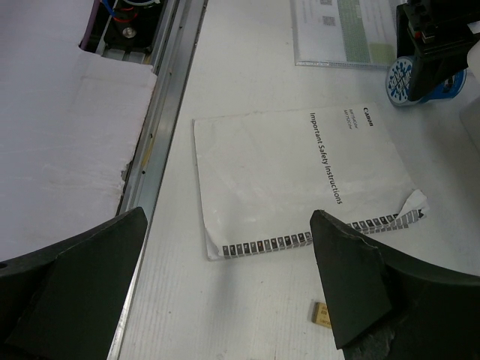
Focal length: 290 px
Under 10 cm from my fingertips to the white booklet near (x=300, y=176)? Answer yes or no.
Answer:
No.
